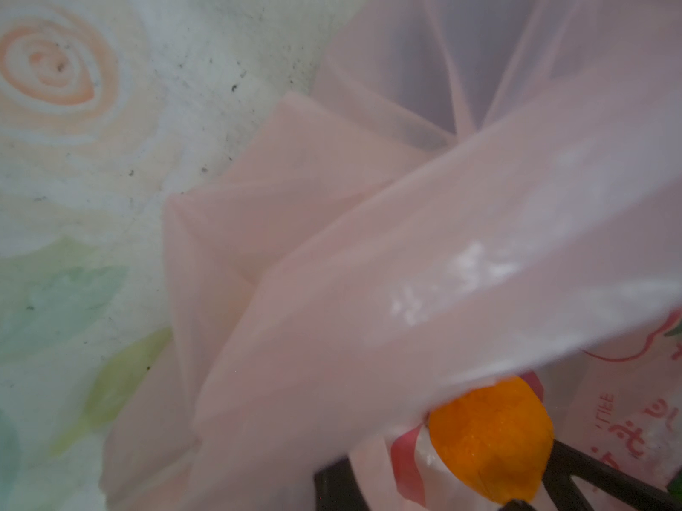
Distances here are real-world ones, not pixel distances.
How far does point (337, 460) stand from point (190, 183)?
0.10m

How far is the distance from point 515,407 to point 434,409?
3.5cm

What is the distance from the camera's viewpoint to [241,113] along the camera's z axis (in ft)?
0.38

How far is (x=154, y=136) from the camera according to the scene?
0.10 meters

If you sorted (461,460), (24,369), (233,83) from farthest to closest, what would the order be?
(461,460)
(233,83)
(24,369)

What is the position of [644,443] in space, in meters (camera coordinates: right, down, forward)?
(0.150, 0.087, 0.162)

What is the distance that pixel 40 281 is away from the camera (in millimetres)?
85

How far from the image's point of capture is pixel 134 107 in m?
0.10

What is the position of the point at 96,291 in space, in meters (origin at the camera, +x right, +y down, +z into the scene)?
(-0.085, 0.012, 0.093)

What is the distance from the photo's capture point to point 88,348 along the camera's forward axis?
9.2 cm

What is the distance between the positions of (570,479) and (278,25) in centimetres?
23.9

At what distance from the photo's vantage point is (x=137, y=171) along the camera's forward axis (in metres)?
0.10

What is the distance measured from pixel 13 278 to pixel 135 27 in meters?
0.09

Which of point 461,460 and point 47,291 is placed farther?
point 461,460

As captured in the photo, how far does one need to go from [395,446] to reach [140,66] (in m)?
0.19

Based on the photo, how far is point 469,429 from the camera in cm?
13.8

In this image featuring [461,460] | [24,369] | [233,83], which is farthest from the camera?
[461,460]

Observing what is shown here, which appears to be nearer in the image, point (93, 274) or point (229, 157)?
point (93, 274)

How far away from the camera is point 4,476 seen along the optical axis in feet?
0.27

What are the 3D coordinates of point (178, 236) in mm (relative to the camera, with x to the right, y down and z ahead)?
(-63, -7, 106)

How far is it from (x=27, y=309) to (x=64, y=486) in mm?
57

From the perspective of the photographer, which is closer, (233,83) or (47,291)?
(47,291)

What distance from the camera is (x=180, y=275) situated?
0.11 meters
